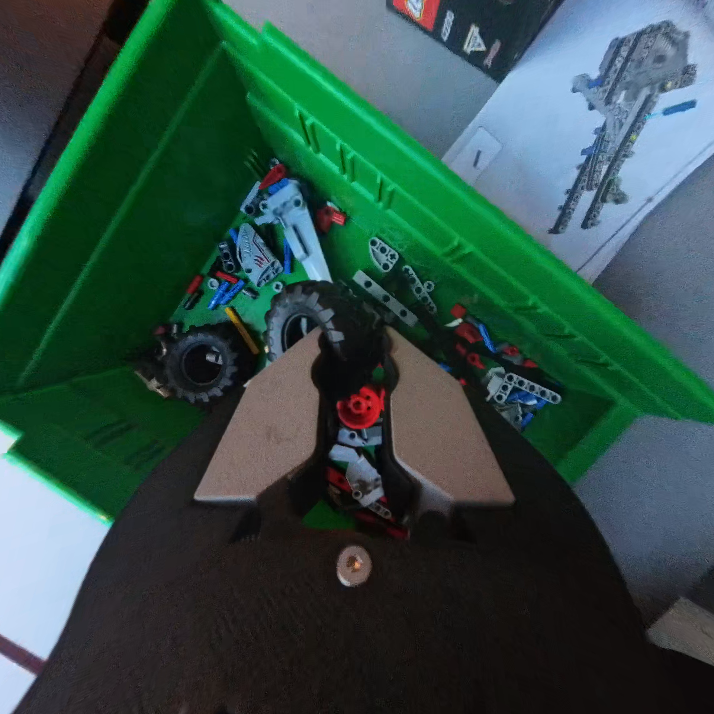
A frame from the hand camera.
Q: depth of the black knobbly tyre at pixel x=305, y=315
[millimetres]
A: 133 mm
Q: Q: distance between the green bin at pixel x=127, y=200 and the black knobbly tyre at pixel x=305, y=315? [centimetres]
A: 10.2 cm
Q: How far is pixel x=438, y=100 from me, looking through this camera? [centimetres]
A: 20.1 cm
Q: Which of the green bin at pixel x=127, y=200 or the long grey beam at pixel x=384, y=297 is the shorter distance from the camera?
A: The green bin
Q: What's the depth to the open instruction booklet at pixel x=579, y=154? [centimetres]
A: 19.6 cm
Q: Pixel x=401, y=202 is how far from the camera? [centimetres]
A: 14.7 cm
